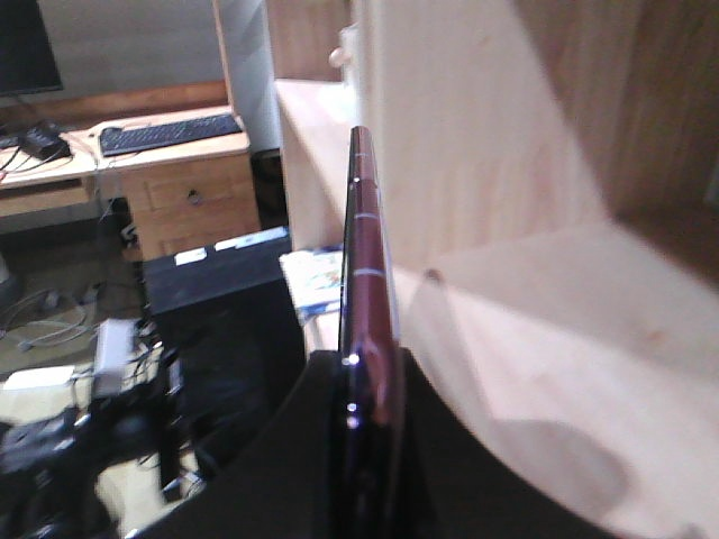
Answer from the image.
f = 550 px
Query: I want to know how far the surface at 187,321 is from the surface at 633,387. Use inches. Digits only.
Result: 44.5
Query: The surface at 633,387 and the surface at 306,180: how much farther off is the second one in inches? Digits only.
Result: 27.7
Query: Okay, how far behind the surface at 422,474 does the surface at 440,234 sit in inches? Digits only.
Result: 13.6
